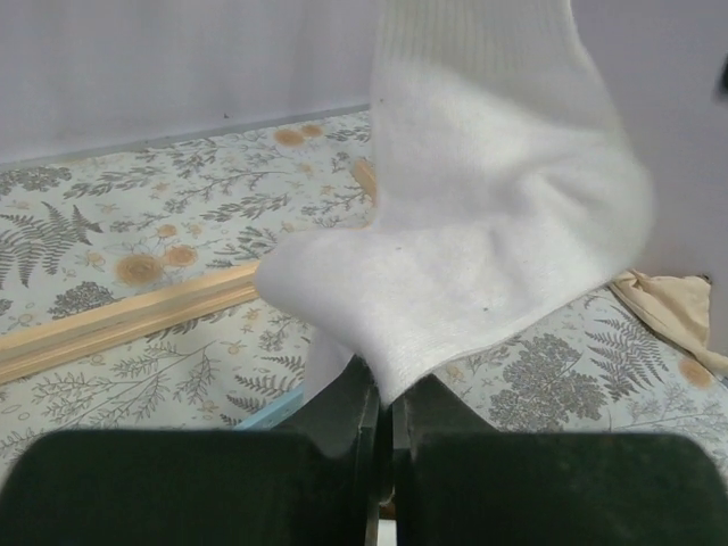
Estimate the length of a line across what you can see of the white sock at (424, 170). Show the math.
True size ≈ 9.0 cm
Endpoints: (375, 65), (504, 339)
Apparent size = sqrt((504 - 375)^2 + (339 - 65)^2) = 303 px
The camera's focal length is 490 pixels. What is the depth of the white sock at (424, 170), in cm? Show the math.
Distance = focal length * true size / apparent size = 490 * 9.0 / 303 = 14.6 cm
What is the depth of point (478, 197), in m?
0.147
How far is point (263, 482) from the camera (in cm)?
3.1
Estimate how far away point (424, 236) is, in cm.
14.4
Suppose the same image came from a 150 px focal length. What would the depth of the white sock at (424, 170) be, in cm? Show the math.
Distance = focal length * true size / apparent size = 150 * 9.0 / 303 = 4.5 cm
